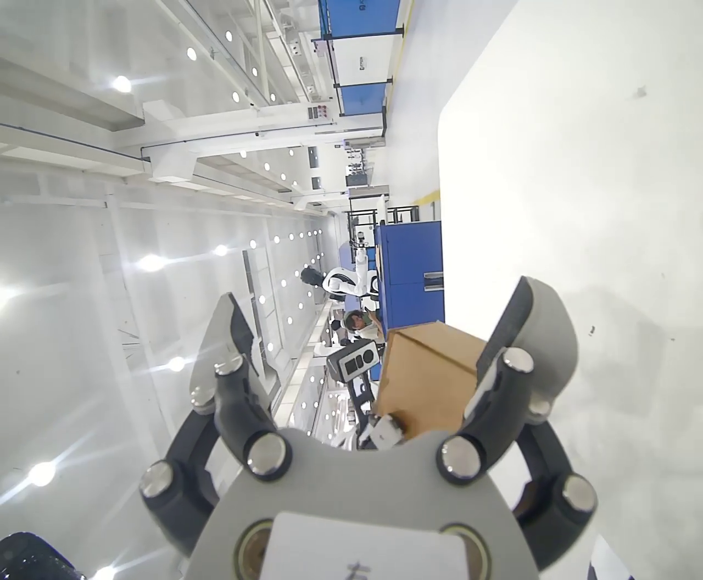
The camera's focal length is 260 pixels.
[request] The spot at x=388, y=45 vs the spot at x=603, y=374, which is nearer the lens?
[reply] The spot at x=603, y=374.
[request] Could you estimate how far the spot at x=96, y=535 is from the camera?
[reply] 2.41 m.
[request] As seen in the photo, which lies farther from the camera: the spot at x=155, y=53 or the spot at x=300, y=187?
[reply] The spot at x=300, y=187.
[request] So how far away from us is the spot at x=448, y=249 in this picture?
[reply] 0.66 m.
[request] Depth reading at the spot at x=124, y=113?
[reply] 2.93 m.
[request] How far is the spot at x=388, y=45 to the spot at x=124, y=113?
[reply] 3.51 m.
